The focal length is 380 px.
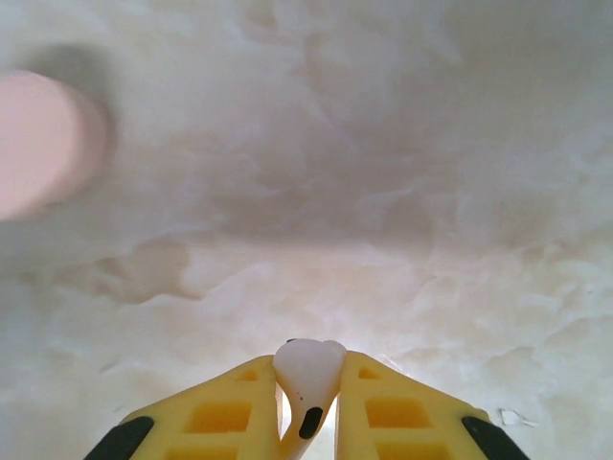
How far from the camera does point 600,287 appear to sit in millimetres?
144

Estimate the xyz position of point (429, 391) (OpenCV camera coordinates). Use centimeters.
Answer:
(2.4, 3.0, 7.2)

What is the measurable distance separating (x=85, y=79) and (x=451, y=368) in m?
0.187

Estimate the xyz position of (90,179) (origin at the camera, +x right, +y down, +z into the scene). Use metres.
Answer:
(-0.087, -0.022, 0.150)

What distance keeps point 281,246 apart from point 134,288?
0.211ft

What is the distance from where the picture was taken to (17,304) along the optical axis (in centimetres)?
16.1

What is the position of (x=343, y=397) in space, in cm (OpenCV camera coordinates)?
(0.7, 3.1, 7.0)

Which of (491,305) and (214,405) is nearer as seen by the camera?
(214,405)

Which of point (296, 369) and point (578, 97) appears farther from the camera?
point (578, 97)

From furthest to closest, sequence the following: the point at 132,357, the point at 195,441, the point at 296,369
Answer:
the point at 132,357 → the point at 296,369 → the point at 195,441

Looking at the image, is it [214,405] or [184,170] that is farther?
[184,170]

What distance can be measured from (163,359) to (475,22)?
181 millimetres

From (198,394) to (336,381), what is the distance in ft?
0.093

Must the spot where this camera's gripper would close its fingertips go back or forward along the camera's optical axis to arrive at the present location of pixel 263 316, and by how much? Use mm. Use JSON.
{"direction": "forward", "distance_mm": 61}

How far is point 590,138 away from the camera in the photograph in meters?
0.139

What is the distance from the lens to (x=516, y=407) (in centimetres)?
15.2

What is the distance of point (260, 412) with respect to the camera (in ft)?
0.213

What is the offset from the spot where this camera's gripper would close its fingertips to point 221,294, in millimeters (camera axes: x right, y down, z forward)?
(-35, -11, 61)

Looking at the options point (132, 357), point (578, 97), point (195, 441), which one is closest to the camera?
point (195, 441)

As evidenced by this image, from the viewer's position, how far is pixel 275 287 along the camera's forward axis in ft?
0.501

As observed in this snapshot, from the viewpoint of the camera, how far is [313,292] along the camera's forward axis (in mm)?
152

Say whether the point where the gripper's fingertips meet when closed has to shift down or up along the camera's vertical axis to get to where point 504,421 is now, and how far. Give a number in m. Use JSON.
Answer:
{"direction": "down", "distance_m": 0.041}

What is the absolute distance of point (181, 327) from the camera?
15.7cm

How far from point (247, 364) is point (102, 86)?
0.127 m

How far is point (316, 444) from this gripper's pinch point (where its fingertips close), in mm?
85

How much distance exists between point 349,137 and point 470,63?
0.171ft

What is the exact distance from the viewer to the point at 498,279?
0.481 ft
